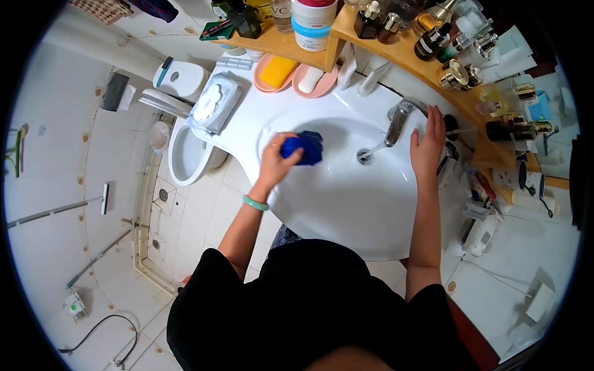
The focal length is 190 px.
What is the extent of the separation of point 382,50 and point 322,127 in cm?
47.8

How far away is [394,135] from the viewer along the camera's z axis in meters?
0.430

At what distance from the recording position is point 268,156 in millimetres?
408

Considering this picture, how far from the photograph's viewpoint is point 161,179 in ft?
5.199

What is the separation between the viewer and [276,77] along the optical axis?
1.545ft

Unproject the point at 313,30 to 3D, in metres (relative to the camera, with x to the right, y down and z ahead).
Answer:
(0.033, -0.268, 0.252)

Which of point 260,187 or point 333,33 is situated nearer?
point 333,33

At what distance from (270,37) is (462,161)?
715mm

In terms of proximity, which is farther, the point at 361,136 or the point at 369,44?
the point at 361,136

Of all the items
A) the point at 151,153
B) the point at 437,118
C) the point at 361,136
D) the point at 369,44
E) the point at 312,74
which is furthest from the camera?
the point at 151,153

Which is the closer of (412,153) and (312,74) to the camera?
(412,153)

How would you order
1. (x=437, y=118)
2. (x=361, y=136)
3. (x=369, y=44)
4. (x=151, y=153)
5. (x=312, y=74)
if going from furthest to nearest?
(x=151, y=153) > (x=361, y=136) > (x=312, y=74) > (x=437, y=118) > (x=369, y=44)

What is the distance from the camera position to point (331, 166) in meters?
0.669

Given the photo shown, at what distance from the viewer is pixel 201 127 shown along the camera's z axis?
500 mm

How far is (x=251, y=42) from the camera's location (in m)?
0.334

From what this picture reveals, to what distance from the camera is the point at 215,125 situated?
50.7cm

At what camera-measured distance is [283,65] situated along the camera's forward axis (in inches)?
18.39

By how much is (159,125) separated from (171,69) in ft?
2.546

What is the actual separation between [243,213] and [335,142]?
43.6 centimetres

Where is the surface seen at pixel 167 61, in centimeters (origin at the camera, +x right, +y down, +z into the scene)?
(-64.2, -61.7, 65.8)

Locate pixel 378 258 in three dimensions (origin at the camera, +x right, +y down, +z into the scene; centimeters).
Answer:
(27.6, 24.7, 54.5)

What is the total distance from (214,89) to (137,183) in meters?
1.440

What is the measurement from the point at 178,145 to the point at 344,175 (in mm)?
1148
